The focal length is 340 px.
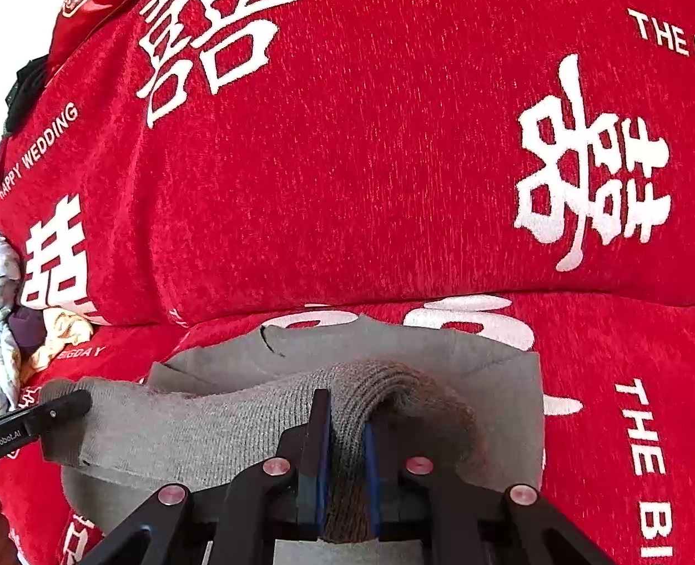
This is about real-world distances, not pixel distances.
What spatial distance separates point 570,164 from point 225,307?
17.70 inches

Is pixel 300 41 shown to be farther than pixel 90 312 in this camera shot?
No

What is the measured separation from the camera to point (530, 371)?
24.9 centimetres

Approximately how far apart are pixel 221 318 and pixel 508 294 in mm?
401

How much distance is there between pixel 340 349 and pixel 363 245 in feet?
0.37

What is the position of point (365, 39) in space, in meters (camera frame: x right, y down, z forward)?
(0.017, -0.224, 0.255)

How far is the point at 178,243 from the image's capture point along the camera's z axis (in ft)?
1.32

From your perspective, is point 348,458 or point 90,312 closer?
point 348,458

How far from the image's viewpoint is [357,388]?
0.353 feet

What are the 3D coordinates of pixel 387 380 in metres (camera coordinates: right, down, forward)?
(0.014, 0.033, 0.111)

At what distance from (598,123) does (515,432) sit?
283 mm

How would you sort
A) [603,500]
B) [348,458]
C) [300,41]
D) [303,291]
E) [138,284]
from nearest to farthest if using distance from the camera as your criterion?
[348,458], [603,500], [300,41], [303,291], [138,284]

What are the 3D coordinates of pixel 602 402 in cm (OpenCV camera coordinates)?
(22.2, 9.7, 22.2)

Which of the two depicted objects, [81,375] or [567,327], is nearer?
[567,327]

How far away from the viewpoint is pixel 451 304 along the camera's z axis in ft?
1.23

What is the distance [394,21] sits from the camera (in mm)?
242

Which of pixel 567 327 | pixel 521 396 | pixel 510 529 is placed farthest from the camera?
pixel 567 327

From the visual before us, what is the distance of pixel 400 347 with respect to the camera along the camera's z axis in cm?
33.4

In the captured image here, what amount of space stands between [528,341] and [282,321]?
30.3 centimetres

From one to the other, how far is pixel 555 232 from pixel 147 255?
0.52 m

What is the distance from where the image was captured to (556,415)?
0.23 meters

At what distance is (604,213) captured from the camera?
254 mm

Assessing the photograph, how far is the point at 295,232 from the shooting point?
34.9cm
